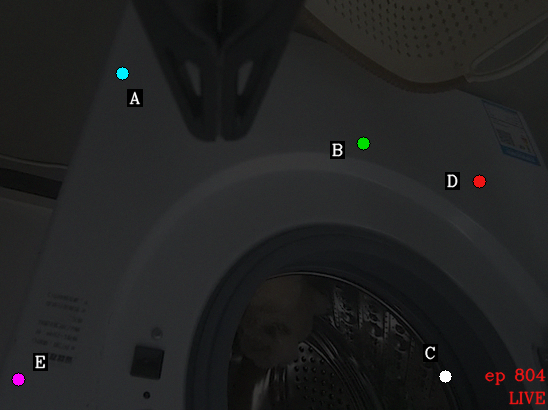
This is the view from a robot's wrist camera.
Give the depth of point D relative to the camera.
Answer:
About 63.2 centimeters.
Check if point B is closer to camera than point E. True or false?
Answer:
False.
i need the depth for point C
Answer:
About 58.1 centimeters.
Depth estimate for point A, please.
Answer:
About 48.2 centimeters.
